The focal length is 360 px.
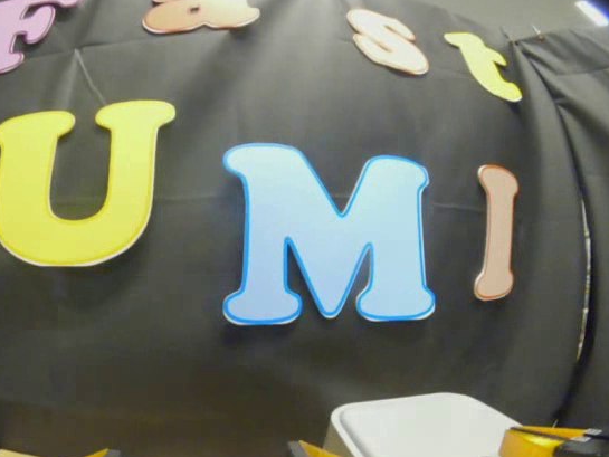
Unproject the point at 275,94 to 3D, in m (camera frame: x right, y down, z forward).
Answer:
(-0.038, -0.292, 0.643)

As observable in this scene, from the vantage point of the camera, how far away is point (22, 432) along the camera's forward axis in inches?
16.82

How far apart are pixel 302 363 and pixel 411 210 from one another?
37.7cm

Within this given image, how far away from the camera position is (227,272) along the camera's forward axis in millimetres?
573

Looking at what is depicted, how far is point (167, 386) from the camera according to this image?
528mm

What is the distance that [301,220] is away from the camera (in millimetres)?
600

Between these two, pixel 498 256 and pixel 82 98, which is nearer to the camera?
pixel 82 98

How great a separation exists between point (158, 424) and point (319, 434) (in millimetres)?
308

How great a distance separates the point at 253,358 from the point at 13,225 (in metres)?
0.505

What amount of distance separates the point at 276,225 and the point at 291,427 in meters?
0.421

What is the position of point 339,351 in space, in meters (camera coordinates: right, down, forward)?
(0.067, 0.232, 0.580)

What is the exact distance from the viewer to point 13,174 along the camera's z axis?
48.2cm

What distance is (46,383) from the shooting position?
0.456m

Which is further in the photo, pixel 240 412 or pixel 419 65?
pixel 419 65

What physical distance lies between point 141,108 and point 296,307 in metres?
0.483

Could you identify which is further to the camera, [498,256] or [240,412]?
[498,256]

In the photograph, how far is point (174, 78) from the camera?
1.963ft

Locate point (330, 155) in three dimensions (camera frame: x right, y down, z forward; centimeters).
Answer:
(5.2, -15.1, 64.7)

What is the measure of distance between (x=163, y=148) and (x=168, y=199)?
10.7 centimetres

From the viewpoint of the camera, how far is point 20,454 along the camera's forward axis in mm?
423

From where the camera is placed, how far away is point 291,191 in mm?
605
